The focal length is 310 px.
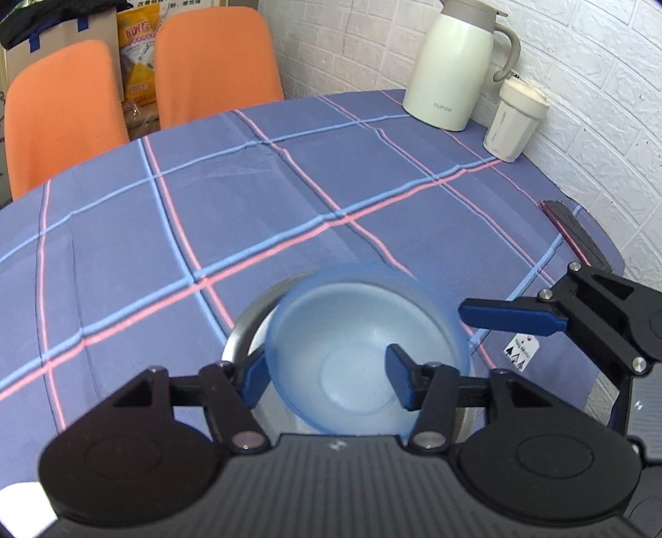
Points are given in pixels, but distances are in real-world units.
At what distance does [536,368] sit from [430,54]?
48.0 cm

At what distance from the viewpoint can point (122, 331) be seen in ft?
0.595

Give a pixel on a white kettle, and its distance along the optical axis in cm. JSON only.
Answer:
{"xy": [451, 62], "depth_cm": 38.9}

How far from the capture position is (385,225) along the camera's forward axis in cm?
29.4

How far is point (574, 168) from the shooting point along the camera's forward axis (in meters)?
0.412

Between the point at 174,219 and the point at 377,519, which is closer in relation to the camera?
the point at 377,519

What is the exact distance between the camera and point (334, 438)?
6.1cm

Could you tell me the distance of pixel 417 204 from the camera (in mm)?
326

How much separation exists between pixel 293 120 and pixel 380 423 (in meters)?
0.407

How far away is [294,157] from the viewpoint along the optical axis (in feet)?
1.120

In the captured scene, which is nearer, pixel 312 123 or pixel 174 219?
pixel 174 219

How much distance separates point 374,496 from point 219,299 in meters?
0.198

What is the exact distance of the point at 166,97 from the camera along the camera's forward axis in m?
0.601

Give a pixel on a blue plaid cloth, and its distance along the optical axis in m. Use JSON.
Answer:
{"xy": [207, 215], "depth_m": 0.264}

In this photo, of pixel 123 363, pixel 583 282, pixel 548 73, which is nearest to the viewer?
pixel 583 282

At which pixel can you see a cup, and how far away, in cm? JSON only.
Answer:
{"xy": [515, 120], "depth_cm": 39.5}

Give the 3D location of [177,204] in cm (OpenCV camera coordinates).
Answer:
(-16.1, -6.9, 26.6)

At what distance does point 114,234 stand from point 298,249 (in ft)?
0.590

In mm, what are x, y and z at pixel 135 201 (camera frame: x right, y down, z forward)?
(-212, -76, 259)

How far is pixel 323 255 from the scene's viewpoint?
0.258m

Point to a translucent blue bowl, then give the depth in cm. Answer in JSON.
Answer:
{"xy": [364, 331], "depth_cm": 14.4}
